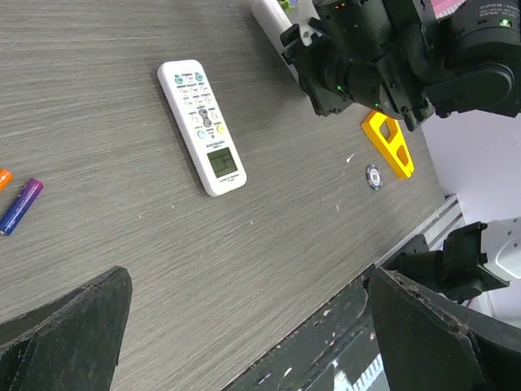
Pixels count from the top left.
(1) left/right distance from the fingertips to the purple battery at x=16, y=211
Answer in a sentence.
Solution: To be in line with the purple battery at x=16, y=211, the fingertips should slide 166 millimeters left.
(2) Quick check: fingertips to the purple battery at x=16, y=211, along the approach axis, how far? Answer in a sentence.
Solution: In the pointing direction, the distance still to close between the jaws and the purple battery at x=16, y=211 is 101 millimeters.
(3) Need the left-right offset of the remote control at x=180, y=74 wrt the fingertips. Answer in a sentence.
Solution: The lateral move that lines the hand up with the remote control at x=180, y=74 is 74 millimeters left.
(4) what's the forward distance to the remote control at x=180, y=74 from the fingertips along the tool axis
Answer in a sentence.
Solution: Projected onto the approach axis, the distance from the fingertips to the remote control at x=180, y=74 comes to 269 millimeters.
